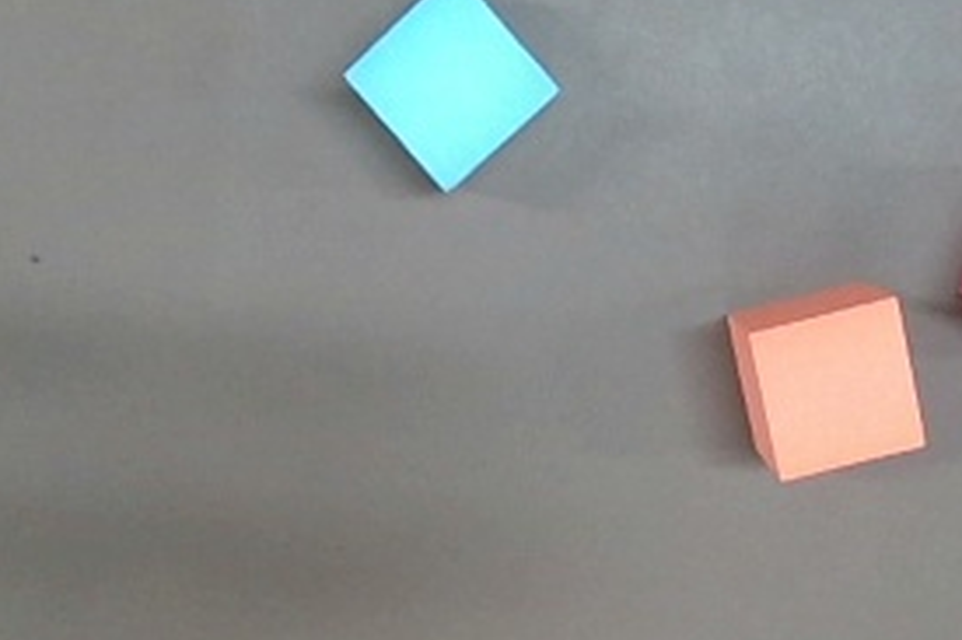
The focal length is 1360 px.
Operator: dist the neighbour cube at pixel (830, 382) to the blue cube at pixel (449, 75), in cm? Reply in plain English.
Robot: A string stretched from the neighbour cube at pixel (830, 382) to the blue cube at pixel (449, 75) would measure 19.1 centimeters.
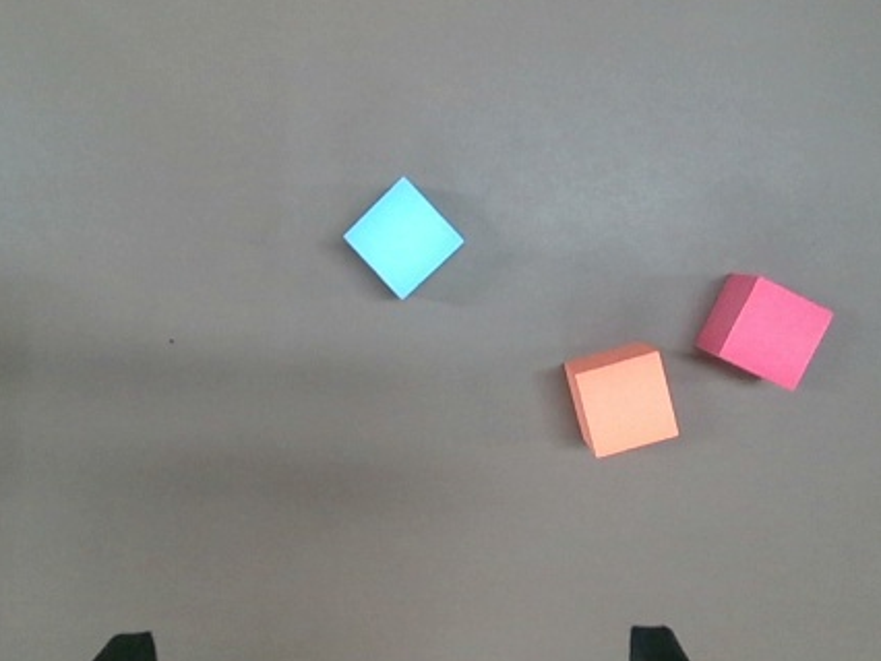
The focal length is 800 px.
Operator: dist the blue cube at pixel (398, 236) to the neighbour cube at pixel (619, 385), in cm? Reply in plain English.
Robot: A string stretched from the blue cube at pixel (398, 236) to the neighbour cube at pixel (619, 385) would measure 18.4 centimeters.
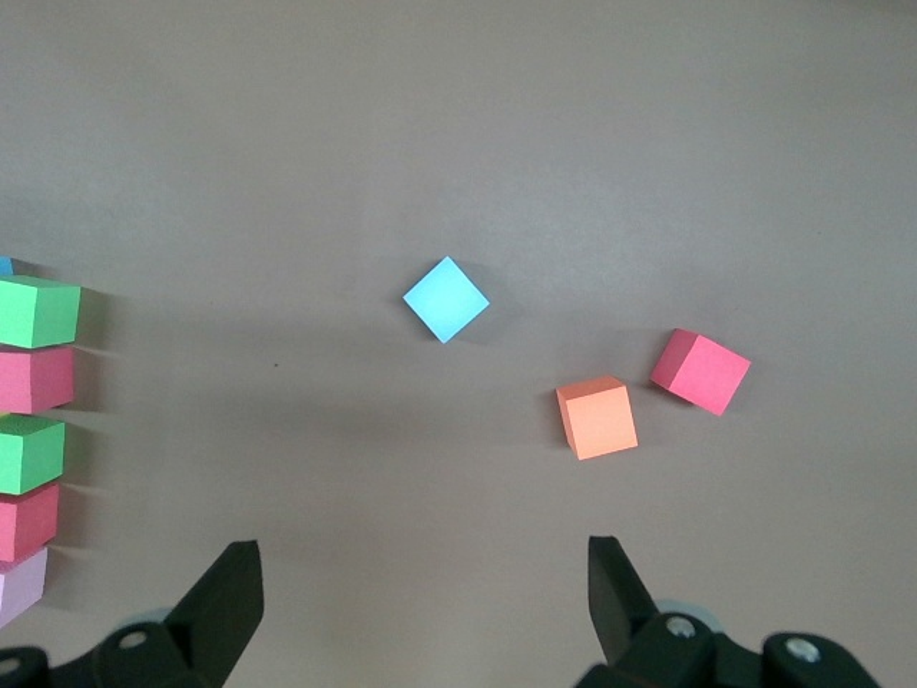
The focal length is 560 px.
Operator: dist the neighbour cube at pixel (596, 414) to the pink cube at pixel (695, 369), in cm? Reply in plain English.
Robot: A string stretched from the neighbour cube at pixel (596, 414) to the pink cube at pixel (695, 369) would measure 10.6 centimeters.
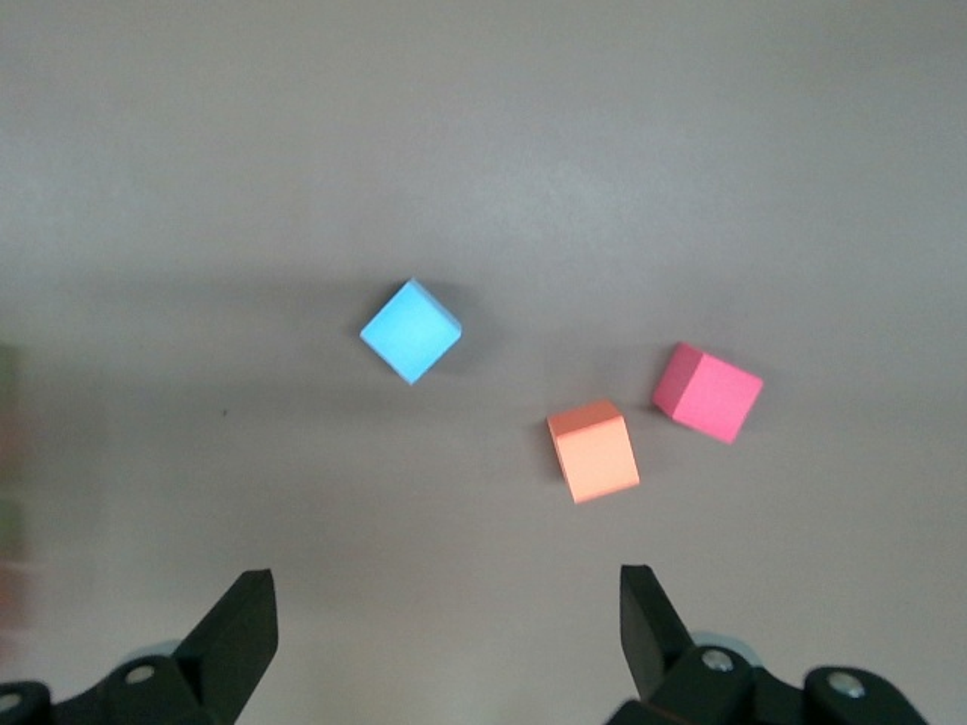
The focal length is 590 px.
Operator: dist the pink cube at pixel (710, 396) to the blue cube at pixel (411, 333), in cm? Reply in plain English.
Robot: A string stretched from the pink cube at pixel (710, 396) to the blue cube at pixel (411, 333) would measure 25.9 centimeters.
